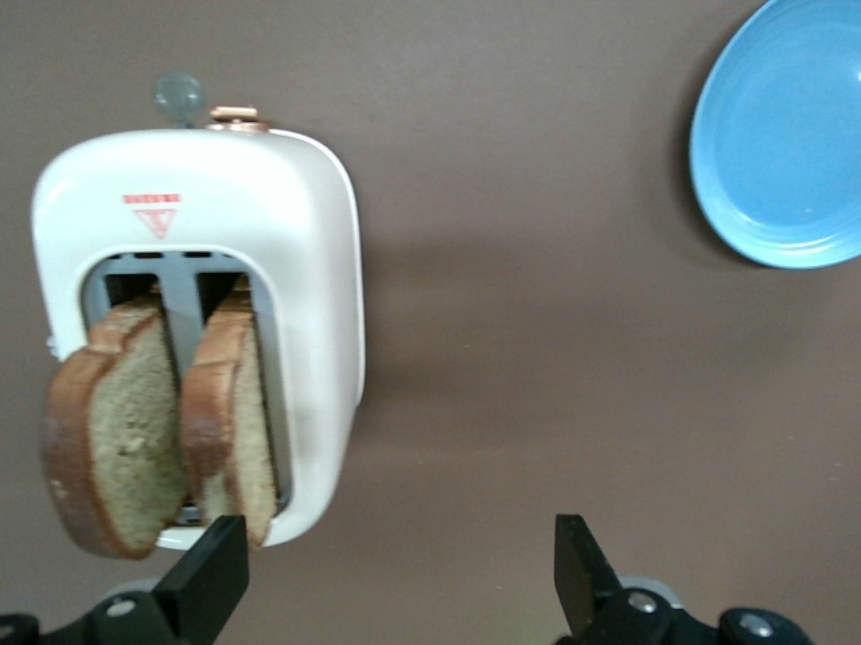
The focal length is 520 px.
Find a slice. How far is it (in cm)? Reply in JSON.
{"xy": [112, 456], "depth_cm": 21.3}
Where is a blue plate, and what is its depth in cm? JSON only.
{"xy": [775, 137], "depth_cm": 38.0}
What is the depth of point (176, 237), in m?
0.231
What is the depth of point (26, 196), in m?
0.375
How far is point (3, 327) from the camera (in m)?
0.405
